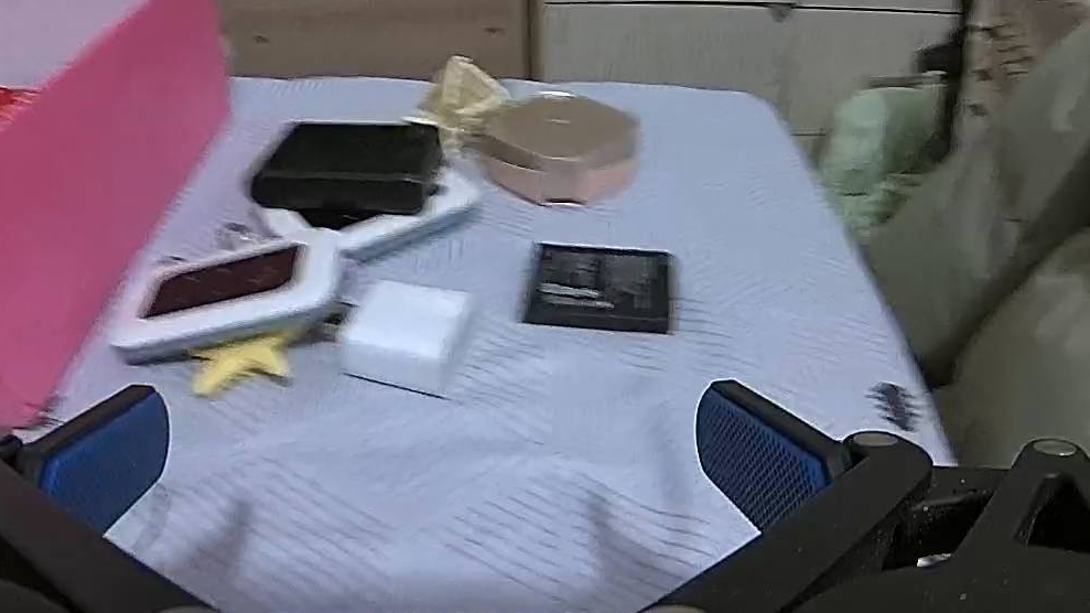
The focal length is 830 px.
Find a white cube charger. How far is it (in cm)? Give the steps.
Position in the image: (408, 334)
Edges: (345, 321), (465, 348)
Size in pixels = √((465 − 345)² + (348 − 321)²) = 123 px
Physical size ≈ 4.7 cm
Distance = focal length × physical size / size in pixels = 830 × 4.7 / 123 = 31.7 cm
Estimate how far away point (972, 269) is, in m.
0.510
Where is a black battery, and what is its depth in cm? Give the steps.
Position in the image: (599, 287)
Edges: (527, 284), (673, 293)
Size in pixels = √((673 − 527)² + (293 − 284)²) = 146 px
Physical size ≈ 6.4 cm
Distance = focal length × physical size / size in pixels = 830 × 6.4 / 146 = 36.4 cm
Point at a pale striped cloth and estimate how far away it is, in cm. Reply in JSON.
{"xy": [539, 472], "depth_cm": 27.4}
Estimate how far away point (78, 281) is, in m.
0.337
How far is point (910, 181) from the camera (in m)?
1.065
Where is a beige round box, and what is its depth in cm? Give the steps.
Position in the image: (562, 140)
Edges: (474, 146), (639, 150)
Size in pixels = √((639 − 474)² + (150 − 146)²) = 165 px
Physical size ≈ 8.9 cm
Distance = focal length × physical size / size in pixels = 830 × 8.9 / 165 = 44.8 cm
